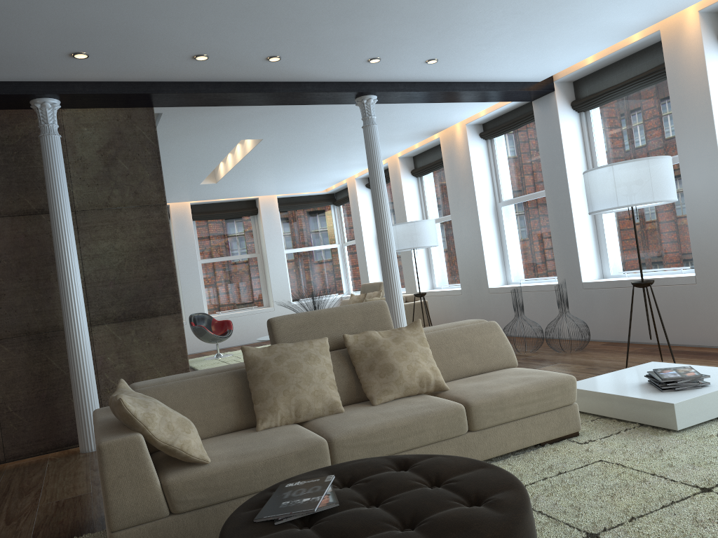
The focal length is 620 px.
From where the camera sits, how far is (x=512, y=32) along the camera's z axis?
17.5 feet

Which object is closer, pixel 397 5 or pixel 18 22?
pixel 18 22

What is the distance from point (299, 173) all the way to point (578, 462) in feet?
27.4

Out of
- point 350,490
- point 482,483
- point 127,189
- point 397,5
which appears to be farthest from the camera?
point 127,189

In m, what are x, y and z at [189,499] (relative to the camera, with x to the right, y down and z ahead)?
(-0.73, 1.00, 2.68)

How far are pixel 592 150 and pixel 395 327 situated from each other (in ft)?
10.5

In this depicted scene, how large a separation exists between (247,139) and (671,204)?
490 centimetres

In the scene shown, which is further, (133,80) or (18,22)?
(133,80)

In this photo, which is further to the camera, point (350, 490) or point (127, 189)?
point (127, 189)

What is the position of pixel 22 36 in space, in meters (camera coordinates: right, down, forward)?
(-2.23, -1.54, 4.11)

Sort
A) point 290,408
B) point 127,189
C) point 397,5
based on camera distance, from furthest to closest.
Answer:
1. point 127,189
2. point 397,5
3. point 290,408

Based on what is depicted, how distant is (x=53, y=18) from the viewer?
393cm

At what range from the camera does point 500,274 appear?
29.0ft

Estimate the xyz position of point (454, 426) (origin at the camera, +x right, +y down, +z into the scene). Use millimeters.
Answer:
(495, 820, 3240)

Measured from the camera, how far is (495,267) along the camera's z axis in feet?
28.9

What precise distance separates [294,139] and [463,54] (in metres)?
3.08

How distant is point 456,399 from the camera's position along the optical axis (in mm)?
3413

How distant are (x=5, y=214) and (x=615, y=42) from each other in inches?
226

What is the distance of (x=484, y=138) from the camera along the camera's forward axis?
8.84 m

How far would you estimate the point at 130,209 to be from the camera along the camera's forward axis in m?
5.57

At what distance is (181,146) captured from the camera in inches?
303

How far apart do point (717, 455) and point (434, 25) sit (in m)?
3.61

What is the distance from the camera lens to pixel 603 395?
3868 mm
